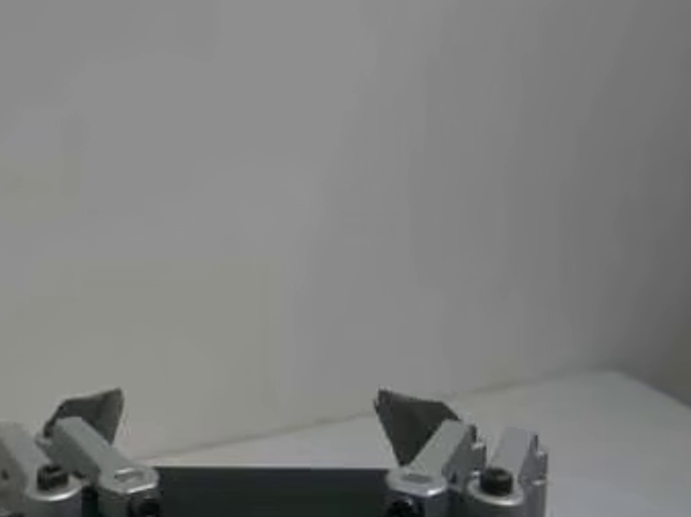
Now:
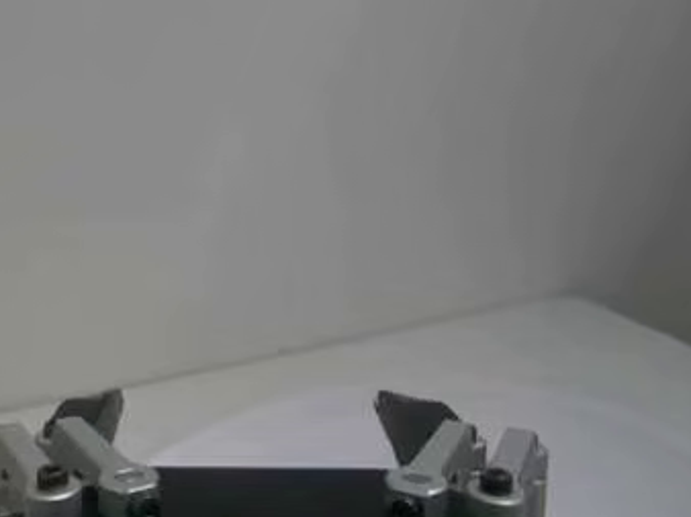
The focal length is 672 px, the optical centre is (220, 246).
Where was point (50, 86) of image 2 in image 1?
[96, 165]
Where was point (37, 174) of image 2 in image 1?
[82, 249]
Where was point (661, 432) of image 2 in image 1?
out of view
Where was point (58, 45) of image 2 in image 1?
[104, 127]
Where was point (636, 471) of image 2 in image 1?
out of view
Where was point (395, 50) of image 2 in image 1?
[430, 130]
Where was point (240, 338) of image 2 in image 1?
[277, 409]
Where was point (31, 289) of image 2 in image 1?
[74, 359]
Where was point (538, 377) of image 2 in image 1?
[579, 461]
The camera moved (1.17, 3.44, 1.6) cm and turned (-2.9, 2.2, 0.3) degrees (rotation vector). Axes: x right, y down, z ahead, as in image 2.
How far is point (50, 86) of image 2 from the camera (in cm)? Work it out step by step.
Same point in image 1: (96, 165)
Lens distortion: small
Corrected for the turn = (96, 165) rotated by (2.9, -2.2, -0.3) degrees = (68, 130)
Disparity in y = 130 - 86 = 44 px
Pixels from centre = 130 - 246 = -116 px
Depth = (focal length · move down - pixels from centre · move ahead) / disparity = (672 · 3.44 - (-116) · 1.6) / 44 = (2311.68 - (-185.6)) / 44 = 2497.28 / 44 = 56.8 cm
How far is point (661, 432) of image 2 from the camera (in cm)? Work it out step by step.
Same point in image 1: out of view, so can't triangulate
Depth by eye ≈ 38.2 cm
